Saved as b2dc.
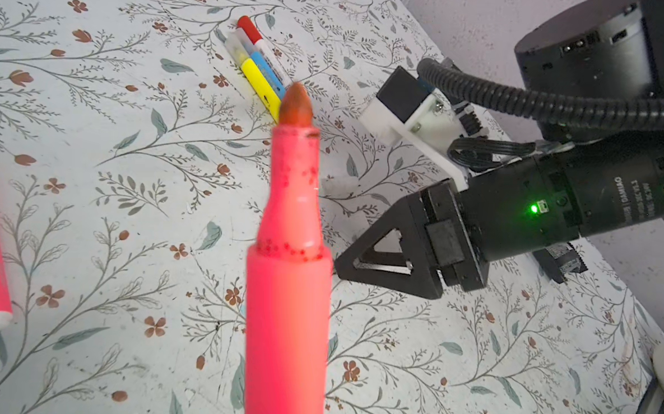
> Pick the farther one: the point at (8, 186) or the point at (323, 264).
point at (8, 186)
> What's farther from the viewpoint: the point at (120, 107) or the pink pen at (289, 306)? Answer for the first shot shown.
point at (120, 107)
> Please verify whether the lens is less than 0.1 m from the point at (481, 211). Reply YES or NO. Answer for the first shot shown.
NO
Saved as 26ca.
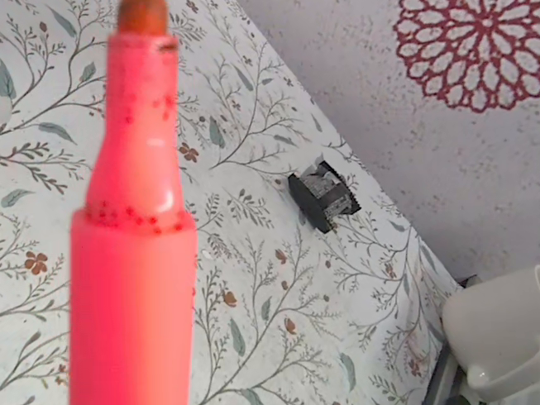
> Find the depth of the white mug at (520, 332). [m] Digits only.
0.528
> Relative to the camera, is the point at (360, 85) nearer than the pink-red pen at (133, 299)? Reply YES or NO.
NO
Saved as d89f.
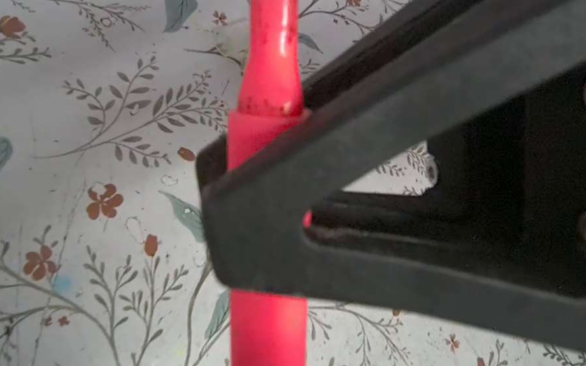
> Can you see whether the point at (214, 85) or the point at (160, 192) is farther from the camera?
point at (214, 85)
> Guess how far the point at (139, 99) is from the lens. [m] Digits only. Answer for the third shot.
0.233
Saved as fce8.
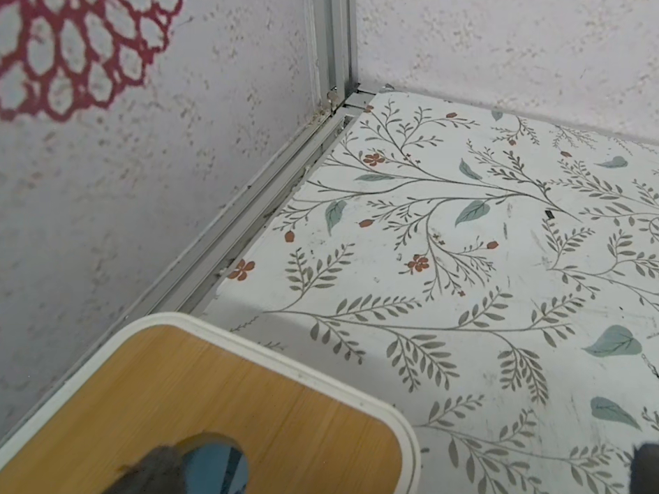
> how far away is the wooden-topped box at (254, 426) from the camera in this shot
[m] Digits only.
0.169
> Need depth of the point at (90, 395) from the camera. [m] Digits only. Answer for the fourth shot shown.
0.184
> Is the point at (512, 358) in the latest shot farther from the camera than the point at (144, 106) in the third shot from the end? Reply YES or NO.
YES
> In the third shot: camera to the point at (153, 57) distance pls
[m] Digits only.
0.245
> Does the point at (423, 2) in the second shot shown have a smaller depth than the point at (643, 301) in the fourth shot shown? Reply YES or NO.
NO
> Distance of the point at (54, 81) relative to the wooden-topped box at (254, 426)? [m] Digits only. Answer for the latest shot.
0.197
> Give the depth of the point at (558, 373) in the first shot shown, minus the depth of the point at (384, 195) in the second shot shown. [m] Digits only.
-0.240
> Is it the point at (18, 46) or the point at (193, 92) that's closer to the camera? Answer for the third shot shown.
point at (18, 46)
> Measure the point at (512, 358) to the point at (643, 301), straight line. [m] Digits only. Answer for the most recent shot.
0.092
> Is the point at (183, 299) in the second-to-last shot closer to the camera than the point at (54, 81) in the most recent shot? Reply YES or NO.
YES
